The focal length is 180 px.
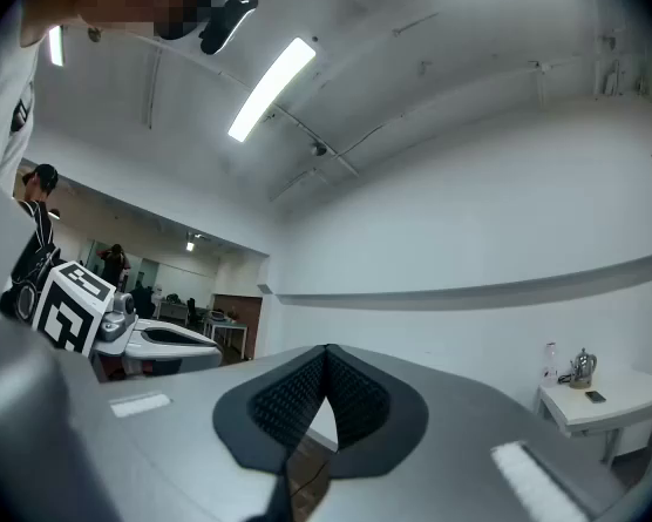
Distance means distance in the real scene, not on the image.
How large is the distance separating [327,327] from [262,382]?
2.168 meters

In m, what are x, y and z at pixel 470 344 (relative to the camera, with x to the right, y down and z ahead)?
(1.068, 0.622, 1.015)

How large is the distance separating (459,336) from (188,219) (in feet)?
11.248

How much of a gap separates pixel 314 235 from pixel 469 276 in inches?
78.37

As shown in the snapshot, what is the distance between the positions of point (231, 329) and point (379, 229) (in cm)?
460.0

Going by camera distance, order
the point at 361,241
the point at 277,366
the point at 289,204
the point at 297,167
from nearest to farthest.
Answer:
the point at 277,366
the point at 361,241
the point at 297,167
the point at 289,204

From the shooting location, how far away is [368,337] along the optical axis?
166.2 cm

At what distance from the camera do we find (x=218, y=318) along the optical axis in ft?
11.872

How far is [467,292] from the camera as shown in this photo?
1148 mm

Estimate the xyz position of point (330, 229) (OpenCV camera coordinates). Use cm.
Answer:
(5.4, -42.7, 235.1)

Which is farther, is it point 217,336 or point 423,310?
point 217,336

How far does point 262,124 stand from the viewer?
5.939 ft

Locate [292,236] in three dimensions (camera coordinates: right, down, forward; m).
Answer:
(-0.583, -0.429, 3.035)

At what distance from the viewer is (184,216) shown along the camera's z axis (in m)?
2.152

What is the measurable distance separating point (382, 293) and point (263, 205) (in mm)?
2643

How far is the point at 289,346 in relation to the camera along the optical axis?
2521 mm

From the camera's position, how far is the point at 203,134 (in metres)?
1.930

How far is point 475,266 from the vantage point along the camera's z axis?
1.037 meters

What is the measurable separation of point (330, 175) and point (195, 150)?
7.239 feet

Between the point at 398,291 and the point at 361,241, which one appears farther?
the point at 361,241

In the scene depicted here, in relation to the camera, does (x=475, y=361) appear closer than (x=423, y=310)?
Yes

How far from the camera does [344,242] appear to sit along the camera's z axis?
6.858 ft

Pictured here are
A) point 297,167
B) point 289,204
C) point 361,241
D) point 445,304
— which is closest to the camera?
point 445,304
